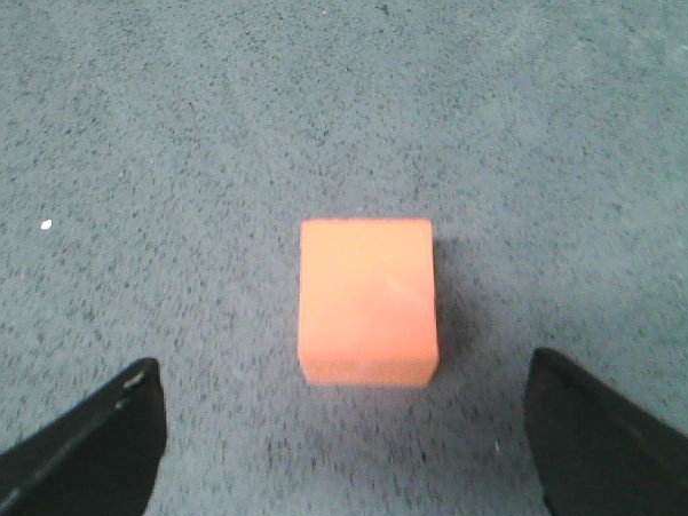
orange cube visible?
Answer: Yes.
I need to know which of the spot at pixel [394, 1] and the spot at pixel [56, 411] is farther from the camera.
Answer: spot at pixel [394, 1]
